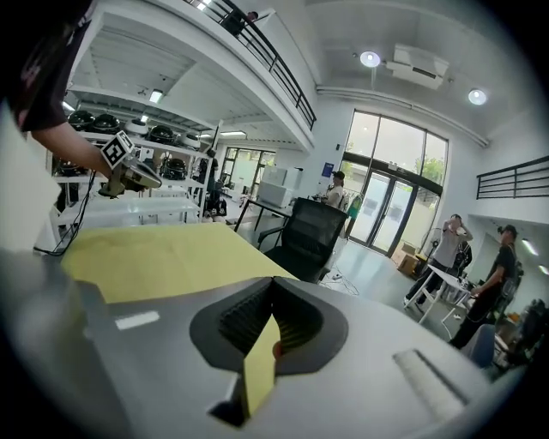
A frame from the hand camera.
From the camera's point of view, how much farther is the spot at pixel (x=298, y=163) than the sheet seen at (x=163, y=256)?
Depth difference is 4.04 m.

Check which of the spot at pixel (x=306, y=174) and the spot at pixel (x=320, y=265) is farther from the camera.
My answer is the spot at pixel (x=306, y=174).

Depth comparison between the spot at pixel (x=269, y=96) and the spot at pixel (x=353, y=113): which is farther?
Farther: the spot at pixel (x=353, y=113)

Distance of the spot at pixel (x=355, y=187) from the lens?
It's about 3.69 m away.

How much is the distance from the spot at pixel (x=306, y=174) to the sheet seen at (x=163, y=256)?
About 4.47 m.

